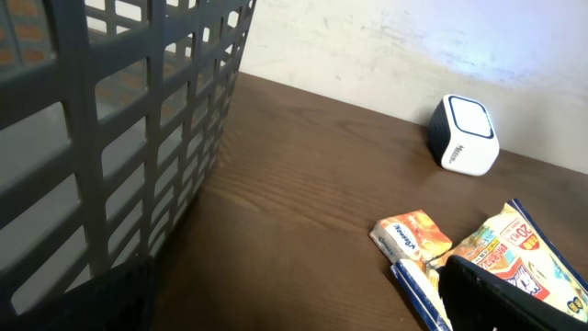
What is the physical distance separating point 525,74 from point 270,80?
468mm

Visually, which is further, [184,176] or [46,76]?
[184,176]

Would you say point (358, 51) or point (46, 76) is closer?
point (46, 76)

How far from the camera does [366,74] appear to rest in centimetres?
56.6

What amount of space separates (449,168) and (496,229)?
7.40 inches

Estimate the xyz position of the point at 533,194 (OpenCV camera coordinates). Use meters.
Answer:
(0.404, 0.049, 0.503)

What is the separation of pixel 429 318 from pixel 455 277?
0.206 metres

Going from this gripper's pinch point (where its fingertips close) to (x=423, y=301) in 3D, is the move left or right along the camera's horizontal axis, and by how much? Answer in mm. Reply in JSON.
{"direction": "right", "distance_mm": 114}

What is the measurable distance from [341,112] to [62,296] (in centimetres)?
52.6

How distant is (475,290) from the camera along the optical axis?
0.077 metres

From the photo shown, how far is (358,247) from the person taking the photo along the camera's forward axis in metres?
0.316

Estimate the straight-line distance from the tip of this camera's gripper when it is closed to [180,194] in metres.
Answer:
0.137

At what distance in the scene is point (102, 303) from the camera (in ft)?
0.242

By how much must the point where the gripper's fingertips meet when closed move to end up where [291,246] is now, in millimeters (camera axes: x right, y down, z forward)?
(-4, 46, 199)

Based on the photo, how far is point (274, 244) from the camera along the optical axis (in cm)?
29.2

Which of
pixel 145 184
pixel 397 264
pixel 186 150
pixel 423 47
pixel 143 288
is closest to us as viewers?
pixel 143 288

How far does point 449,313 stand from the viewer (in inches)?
3.54

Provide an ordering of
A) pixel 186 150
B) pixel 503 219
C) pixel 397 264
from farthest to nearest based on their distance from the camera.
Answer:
pixel 503 219 → pixel 397 264 → pixel 186 150

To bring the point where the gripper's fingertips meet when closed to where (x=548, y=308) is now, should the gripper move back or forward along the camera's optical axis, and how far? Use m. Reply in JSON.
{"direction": "back", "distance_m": 0.033}

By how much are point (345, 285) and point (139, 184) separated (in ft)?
0.682

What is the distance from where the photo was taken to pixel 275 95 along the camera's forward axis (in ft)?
1.795

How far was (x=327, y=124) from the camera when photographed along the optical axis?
1.671 ft

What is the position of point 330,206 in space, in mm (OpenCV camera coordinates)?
(40, 48, 355)

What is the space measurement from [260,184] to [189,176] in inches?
5.55

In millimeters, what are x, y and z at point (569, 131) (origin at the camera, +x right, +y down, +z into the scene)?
(540, -69, 584)

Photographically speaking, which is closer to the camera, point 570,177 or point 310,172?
point 310,172

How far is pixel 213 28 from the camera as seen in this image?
15.5cm
